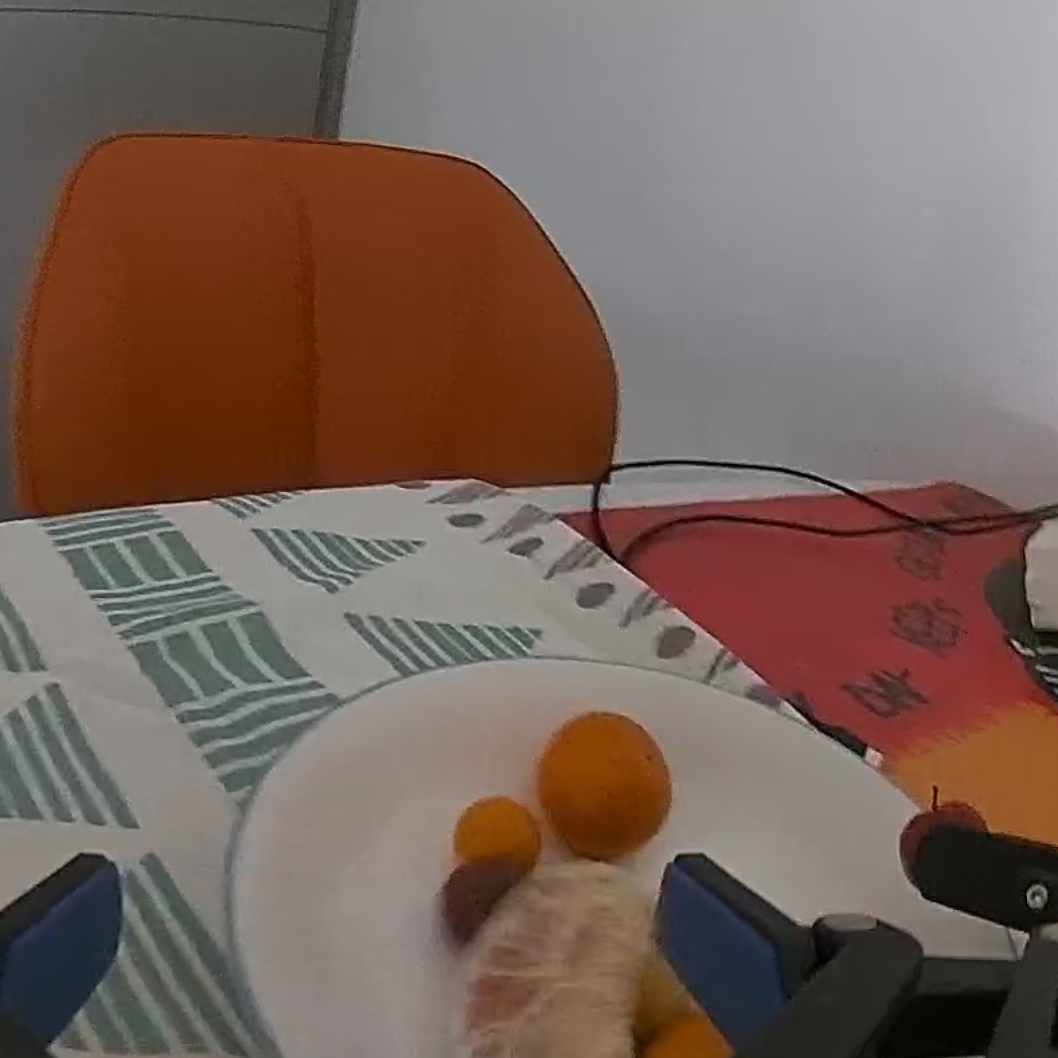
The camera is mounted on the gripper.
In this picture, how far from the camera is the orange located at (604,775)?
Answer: 27.0 cm
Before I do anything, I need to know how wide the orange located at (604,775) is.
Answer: 3.7 cm
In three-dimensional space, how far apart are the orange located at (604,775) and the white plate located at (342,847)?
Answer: 7.6 cm
